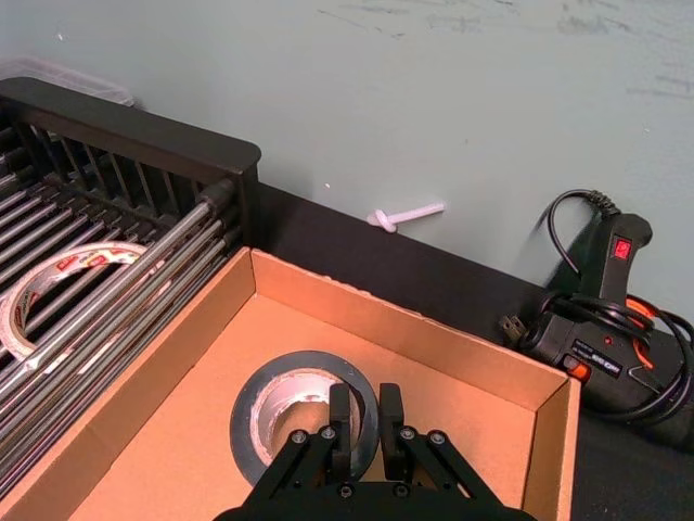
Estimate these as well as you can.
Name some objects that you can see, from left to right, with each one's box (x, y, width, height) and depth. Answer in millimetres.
- cardboard box: [0, 250, 579, 271], 218 mm
- clear plastic container: [0, 56, 134, 50], 428 mm
- metal rod: [0, 258, 224, 240], 187 mm
- metal rod: [0, 220, 222, 232], 174 mm
- metal rod: [0, 209, 74, 55], 295 mm
- white tape roll: [0, 242, 146, 118], 242 mm
- metal rod: [0, 203, 57, 42], 313 mm
- metal rod: [0, 203, 210, 213], 170 mm
- metal rod: [0, 216, 89, 68], 293 mm
- white plastic bolt: [367, 203, 79, 30], 343 mm

